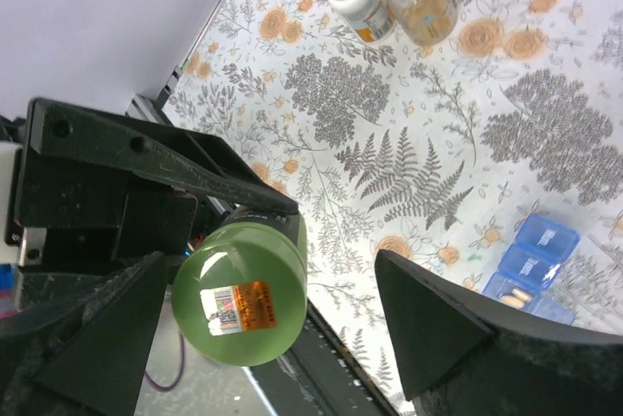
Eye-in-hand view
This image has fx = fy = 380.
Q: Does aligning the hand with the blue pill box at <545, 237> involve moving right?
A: yes
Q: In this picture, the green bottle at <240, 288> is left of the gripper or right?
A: Pretty sure it's left.
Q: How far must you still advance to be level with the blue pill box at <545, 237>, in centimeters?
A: Around 10.2 cm forward.
